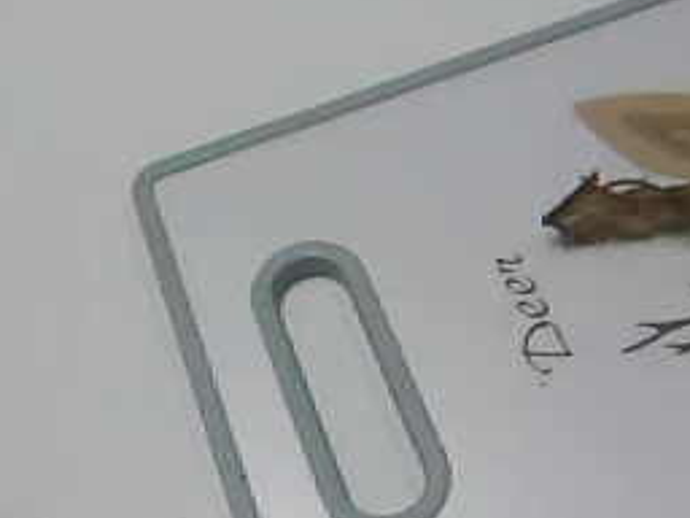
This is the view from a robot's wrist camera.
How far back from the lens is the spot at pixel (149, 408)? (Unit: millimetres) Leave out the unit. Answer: 431
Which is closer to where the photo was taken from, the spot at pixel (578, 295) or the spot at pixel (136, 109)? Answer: spot at pixel (578, 295)
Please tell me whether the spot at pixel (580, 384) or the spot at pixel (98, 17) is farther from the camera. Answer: spot at pixel (98, 17)
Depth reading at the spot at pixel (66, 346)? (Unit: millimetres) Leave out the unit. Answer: 449
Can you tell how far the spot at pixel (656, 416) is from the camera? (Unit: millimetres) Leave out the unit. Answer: 403
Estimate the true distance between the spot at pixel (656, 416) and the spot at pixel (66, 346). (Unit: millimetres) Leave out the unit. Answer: 195
